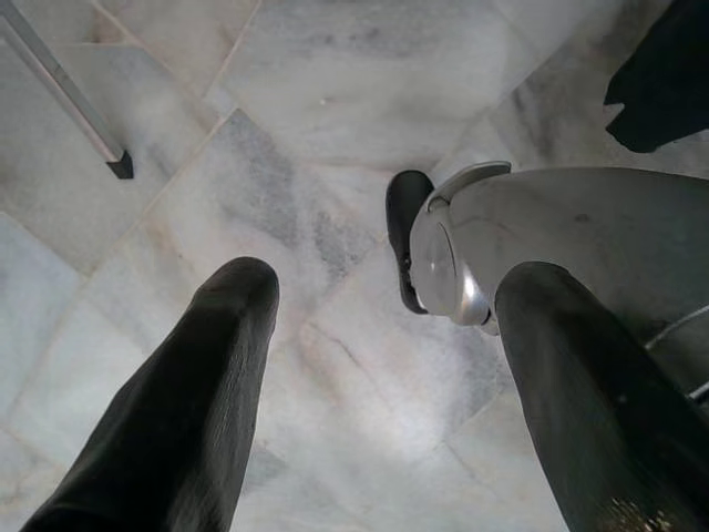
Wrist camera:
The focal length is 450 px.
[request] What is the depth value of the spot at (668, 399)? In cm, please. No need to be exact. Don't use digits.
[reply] six centimetres
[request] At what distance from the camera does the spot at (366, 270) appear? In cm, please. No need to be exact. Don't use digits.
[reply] fifty-nine centimetres
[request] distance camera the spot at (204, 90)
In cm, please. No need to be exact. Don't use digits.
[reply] fifty-five centimetres
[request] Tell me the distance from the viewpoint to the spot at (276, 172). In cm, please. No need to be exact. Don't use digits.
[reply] fifty-seven centimetres
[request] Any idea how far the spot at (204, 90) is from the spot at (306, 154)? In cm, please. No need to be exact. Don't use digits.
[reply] fifteen centimetres
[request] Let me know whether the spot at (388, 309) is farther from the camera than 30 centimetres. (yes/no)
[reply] yes
